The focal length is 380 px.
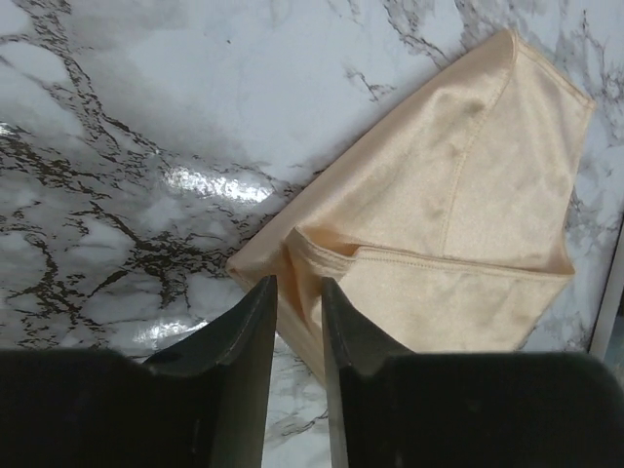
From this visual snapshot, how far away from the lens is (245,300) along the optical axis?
11.7cm

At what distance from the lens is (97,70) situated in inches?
5.07

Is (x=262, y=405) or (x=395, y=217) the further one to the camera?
(x=395, y=217)

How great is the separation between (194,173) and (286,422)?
0.138 meters

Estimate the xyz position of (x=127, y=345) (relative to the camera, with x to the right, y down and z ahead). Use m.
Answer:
(-0.074, 0.042, 0.150)

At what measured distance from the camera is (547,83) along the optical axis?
28.8 centimetres

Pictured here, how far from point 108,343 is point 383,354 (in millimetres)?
118

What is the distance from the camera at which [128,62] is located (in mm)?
133

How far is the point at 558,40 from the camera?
0.295 m

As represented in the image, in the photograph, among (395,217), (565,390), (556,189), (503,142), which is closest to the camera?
(565,390)

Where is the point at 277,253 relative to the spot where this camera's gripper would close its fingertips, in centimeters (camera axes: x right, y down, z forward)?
(-0.9, -1.3, 1.1)

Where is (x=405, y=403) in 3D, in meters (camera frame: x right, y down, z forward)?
(0.008, 0.015, 0.035)

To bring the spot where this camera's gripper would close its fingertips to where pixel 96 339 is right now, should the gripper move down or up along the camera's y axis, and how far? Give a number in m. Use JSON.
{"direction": "down", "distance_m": 0.019}

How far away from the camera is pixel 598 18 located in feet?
1.068

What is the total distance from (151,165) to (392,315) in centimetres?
15.8

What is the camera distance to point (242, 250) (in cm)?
16.0

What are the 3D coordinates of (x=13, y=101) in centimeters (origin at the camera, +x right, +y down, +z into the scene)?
(-9.4, -4.3, 11.8)

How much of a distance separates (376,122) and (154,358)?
0.167 metres

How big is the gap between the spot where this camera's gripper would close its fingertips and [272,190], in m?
0.050

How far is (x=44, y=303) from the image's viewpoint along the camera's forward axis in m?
0.132

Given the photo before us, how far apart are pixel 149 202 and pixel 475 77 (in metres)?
0.185

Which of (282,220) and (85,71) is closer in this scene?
(85,71)

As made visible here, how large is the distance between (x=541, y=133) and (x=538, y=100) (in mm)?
25

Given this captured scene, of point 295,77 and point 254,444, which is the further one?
point 295,77

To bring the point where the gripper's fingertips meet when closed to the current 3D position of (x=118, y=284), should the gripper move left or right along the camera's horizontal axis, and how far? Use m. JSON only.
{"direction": "left", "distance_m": 0.068}

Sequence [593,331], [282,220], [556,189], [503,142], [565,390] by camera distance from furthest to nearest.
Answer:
[593,331]
[556,189]
[503,142]
[282,220]
[565,390]

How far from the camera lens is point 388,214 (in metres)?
0.212
